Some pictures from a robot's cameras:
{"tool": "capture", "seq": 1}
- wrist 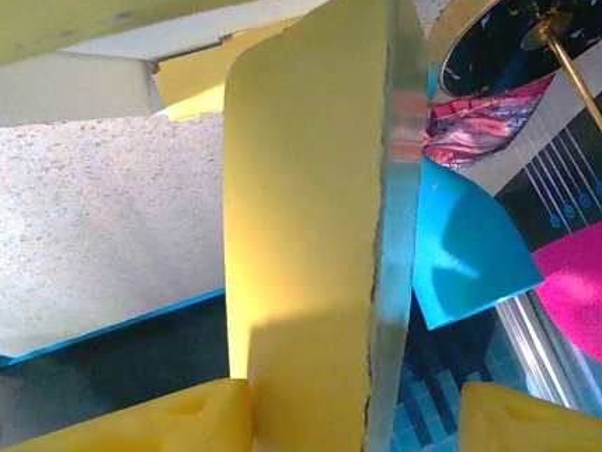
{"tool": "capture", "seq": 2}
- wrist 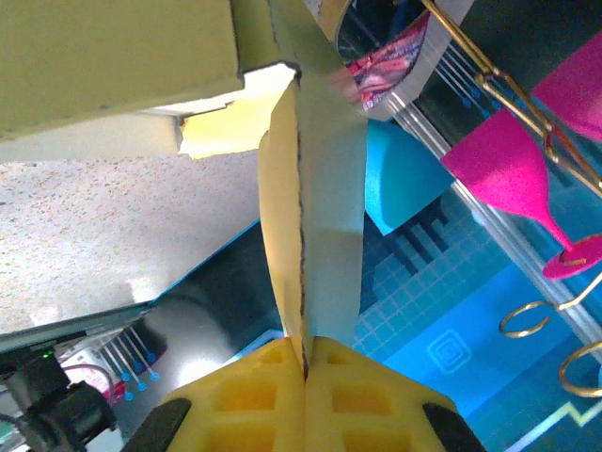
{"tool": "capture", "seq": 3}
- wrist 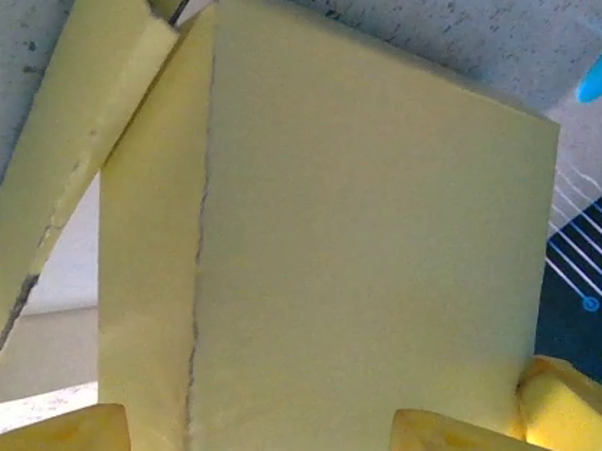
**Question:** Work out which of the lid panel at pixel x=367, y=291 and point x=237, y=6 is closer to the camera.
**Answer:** point x=237, y=6

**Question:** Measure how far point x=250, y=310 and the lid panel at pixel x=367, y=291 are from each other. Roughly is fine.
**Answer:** 4 centimetres

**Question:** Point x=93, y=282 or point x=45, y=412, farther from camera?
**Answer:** point x=45, y=412

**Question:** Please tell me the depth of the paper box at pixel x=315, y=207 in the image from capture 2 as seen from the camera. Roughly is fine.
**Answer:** 7 centimetres

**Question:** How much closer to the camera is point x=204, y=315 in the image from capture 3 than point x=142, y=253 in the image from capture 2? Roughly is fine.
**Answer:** 38 centimetres

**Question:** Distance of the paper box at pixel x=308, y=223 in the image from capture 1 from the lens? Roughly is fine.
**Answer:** 8 centimetres

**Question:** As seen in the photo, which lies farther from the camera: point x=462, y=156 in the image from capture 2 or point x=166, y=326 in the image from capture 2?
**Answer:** point x=166, y=326 in the image from capture 2

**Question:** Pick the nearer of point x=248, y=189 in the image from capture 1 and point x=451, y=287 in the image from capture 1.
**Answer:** point x=248, y=189 in the image from capture 1

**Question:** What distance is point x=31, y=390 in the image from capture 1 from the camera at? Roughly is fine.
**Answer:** 77 centimetres

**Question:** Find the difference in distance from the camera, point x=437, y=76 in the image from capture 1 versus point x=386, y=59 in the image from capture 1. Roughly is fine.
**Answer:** 29 centimetres

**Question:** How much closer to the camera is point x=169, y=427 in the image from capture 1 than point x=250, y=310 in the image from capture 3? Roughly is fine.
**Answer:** 3 centimetres

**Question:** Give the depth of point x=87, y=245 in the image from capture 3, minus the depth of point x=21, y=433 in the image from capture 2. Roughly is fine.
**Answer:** -29 centimetres

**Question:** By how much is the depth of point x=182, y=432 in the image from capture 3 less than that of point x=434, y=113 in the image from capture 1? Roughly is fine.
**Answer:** 32 centimetres

